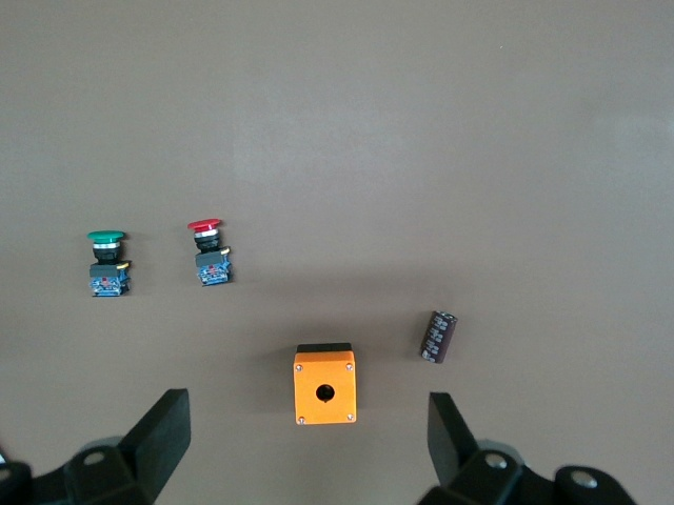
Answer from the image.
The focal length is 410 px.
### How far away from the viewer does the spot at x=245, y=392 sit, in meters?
0.544m

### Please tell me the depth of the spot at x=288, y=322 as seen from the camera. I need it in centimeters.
53.2cm

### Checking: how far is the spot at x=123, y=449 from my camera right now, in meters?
0.114m

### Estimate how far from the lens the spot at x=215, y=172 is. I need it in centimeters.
50.1cm

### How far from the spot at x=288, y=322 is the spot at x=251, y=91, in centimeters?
29.2cm

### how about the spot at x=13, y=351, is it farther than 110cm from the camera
no

